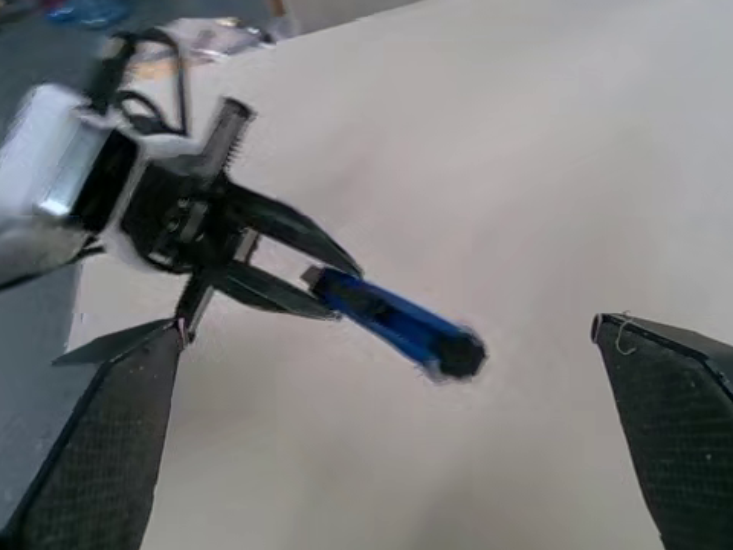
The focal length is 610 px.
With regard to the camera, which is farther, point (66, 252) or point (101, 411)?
point (66, 252)

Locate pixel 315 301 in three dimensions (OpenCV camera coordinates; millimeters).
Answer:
(-21, 11, 247)

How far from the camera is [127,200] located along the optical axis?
0.780 feet

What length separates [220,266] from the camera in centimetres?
25.5

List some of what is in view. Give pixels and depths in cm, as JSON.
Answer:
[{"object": "cutter", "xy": [390, 321], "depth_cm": 21.8}]

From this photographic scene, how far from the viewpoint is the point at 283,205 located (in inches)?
10.16

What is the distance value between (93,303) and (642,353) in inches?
14.81

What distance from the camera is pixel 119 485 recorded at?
0.07m

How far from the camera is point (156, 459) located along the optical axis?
8.9 centimetres

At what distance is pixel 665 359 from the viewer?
3.22 inches

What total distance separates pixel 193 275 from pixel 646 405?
0.21 metres

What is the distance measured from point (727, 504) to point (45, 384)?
8.1cm

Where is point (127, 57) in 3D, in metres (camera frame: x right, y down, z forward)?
(-0.098, -0.089, 0.247)

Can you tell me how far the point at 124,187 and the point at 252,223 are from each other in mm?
53

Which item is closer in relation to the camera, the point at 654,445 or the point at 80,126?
the point at 654,445

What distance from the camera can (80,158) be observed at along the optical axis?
22.3 cm

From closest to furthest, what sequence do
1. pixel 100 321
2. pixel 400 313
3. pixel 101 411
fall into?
1. pixel 101 411
2. pixel 400 313
3. pixel 100 321

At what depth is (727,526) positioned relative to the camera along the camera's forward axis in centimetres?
6.8
